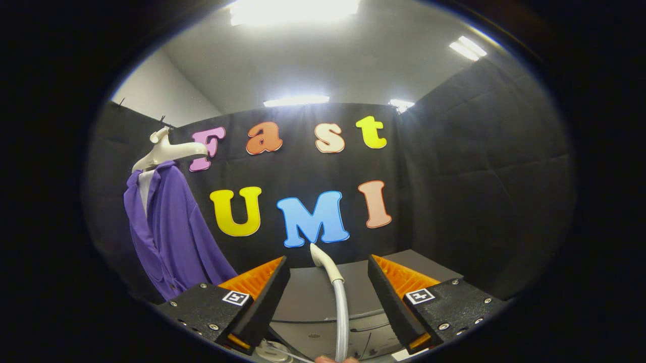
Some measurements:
Query: Tell me how far into the scene the white curved steamer nozzle at 321,258 sits, measured from the camera.
A. 86 cm
B. 155 cm
C. 48 cm
Result: C. 48 cm
Query: Say the depth of the grey table at 323,295.
A. 68 cm
B. 133 cm
C. 18 cm
D. 35 cm
Result: D. 35 cm
Query: Which of the surface at 385,206 or the surface at 300,76 is the shorter distance from the camera?
A. the surface at 385,206
B. the surface at 300,76
Result: A. the surface at 385,206
